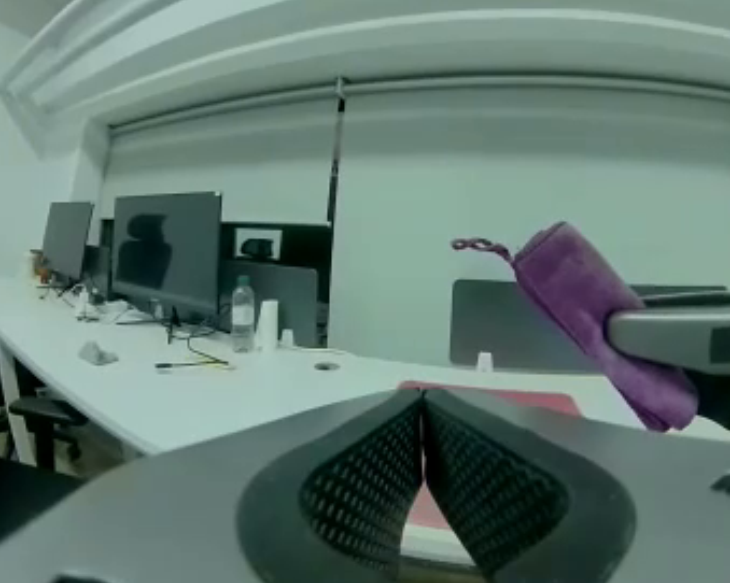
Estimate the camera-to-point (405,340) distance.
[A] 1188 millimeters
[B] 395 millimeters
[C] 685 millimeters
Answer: A
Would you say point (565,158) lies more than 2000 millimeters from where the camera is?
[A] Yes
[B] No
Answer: B
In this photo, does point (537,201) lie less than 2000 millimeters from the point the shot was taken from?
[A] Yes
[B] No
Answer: A
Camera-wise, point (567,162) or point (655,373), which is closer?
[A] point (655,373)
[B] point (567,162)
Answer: A
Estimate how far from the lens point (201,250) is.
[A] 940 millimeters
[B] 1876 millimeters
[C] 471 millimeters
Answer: A
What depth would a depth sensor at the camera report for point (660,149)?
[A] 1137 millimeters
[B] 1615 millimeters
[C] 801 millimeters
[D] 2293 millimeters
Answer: C
